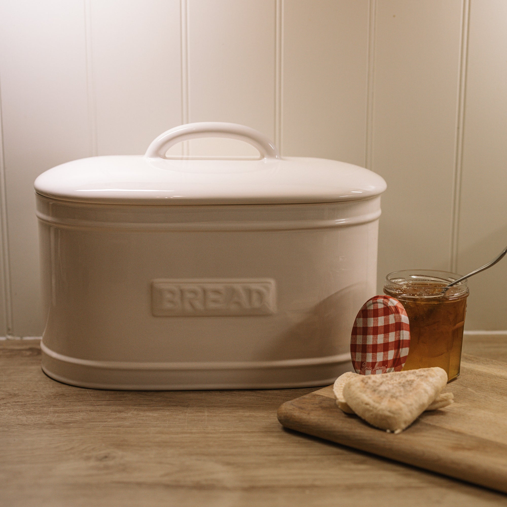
<question>The bread box lid located at (x=207, y=175) to the folded flatbread located at (x=392, y=396), how far, in centimetres? A rough figure will do.</question>
<answer>27 cm</answer>
<question>i need the depth for the bread box lid located at (x=207, y=175)
Measure in centimetres. A rough figure will do.</question>
<answer>80 cm</answer>
<question>Taking depth into account, what's the distance between the glass jar located at (x=431, y=317) and the red gingham jar lid located at (x=379, y=337), in centimetres? A rough figure will do.</question>
<answer>6 cm</answer>
<question>How much is the distance from point (x=179, y=425) to the white ceramic bread box located at (x=204, y=266), in centimetres? A rough figure will do.</question>
<answer>15 cm</answer>
